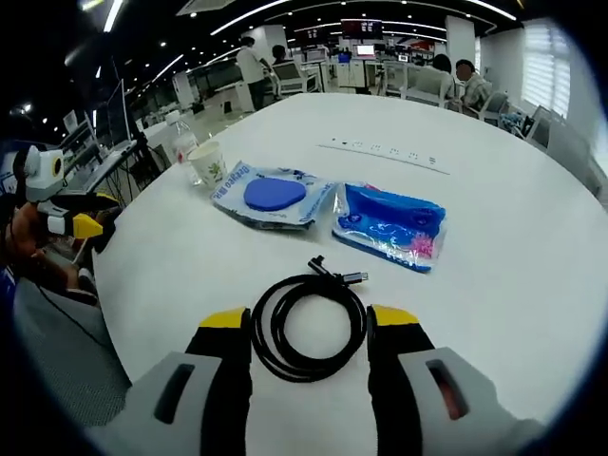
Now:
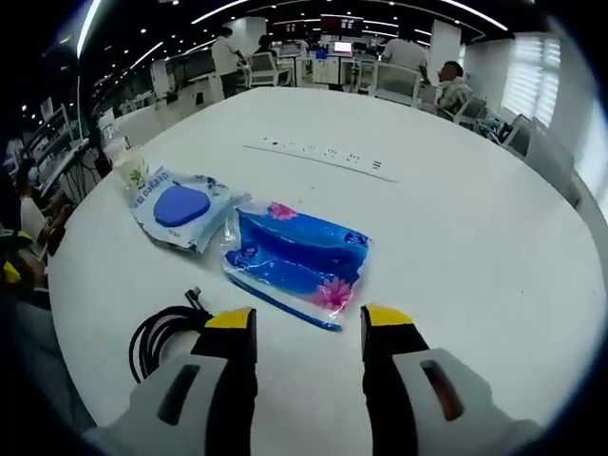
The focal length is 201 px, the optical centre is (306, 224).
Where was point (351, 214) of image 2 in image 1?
[424, 197]
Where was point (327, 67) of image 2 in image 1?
[352, 71]
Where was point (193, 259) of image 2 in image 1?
[299, 236]
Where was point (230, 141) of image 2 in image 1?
[298, 141]
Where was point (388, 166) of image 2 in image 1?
[440, 161]
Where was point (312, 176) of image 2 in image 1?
[385, 169]
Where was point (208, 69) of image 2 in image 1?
[233, 79]
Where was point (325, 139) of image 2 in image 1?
[384, 139]
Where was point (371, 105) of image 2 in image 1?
[410, 108]
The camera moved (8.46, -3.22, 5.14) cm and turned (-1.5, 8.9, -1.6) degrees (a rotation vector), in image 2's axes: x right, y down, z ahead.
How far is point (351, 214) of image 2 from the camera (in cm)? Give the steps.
Match in image 1: (424, 197)
Lens distortion: too large to triangulate
Depth ≈ 24.4 cm
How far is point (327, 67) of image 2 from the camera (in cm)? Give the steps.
Match in image 1: (352, 71)
Lens distortion: too large to triangulate
Depth ≈ 338.8 cm
